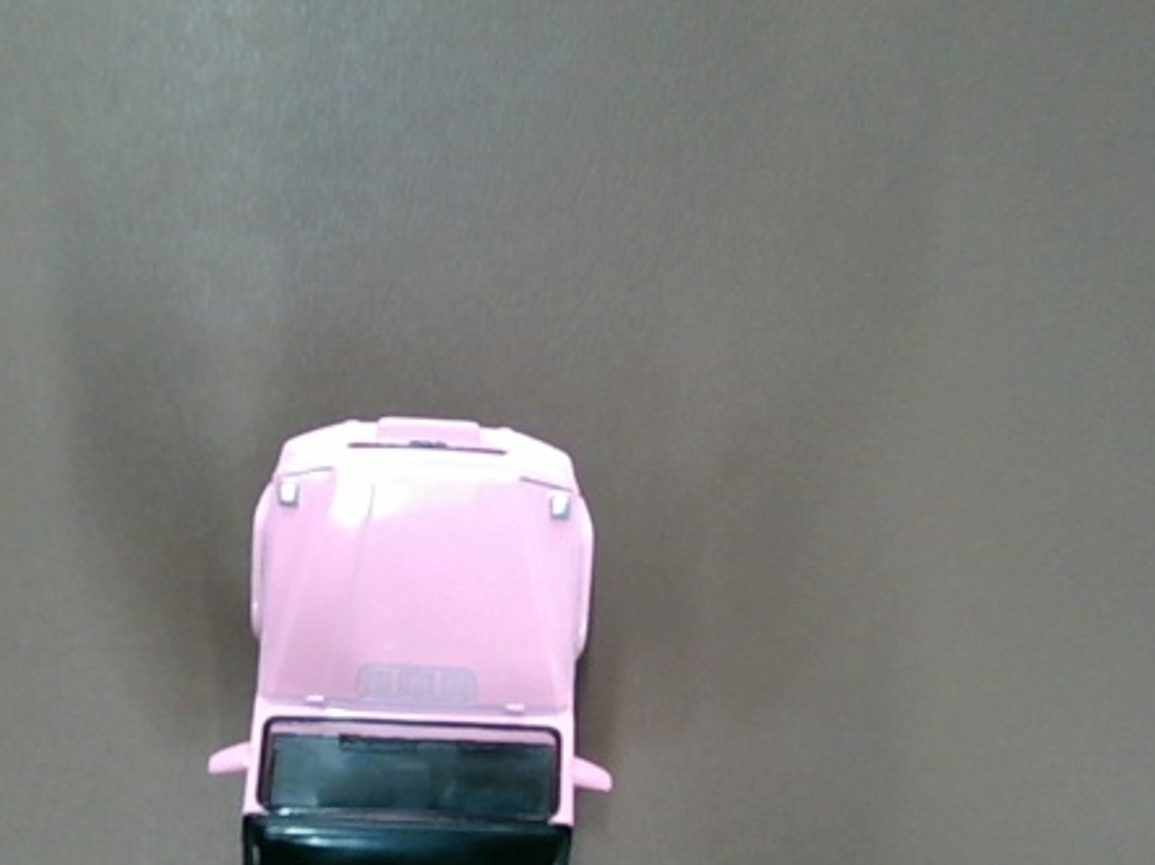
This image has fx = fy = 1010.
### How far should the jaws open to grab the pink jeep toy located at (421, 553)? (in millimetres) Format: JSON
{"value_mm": 46}

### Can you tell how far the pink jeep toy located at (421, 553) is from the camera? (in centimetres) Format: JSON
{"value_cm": 13.7}

